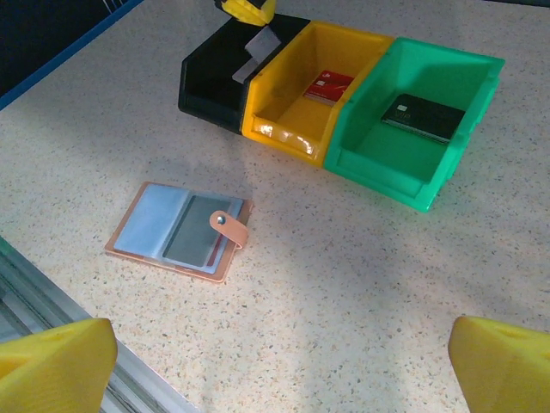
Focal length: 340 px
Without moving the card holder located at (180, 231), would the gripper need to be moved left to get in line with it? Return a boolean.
True
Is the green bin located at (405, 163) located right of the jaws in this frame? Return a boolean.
True
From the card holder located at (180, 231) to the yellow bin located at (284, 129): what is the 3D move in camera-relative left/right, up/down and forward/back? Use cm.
Right 12.2 cm, up 11.9 cm, forward 0.6 cm
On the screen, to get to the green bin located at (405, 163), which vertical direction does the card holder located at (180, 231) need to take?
Up
